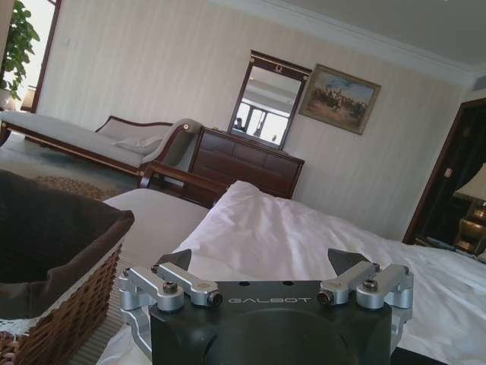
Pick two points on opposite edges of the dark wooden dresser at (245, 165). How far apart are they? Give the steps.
True span: about 112.2 cm
Edge pixels: (195, 148), (296, 183)
Apparent span = sqrt((296 - 195)^2 + (183 - 148)^2) = 107 px
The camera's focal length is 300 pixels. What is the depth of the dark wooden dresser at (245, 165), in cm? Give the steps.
Depth = focal length * true span / apparent span = 300 * 112.2 / 107 = 314.6 cm
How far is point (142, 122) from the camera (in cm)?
359.2
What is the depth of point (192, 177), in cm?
170.9
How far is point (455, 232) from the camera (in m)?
3.409
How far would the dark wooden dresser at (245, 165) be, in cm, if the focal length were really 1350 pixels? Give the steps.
Depth = focal length * true span / apparent span = 1350 * 112.2 / 107 = 1415.6 cm
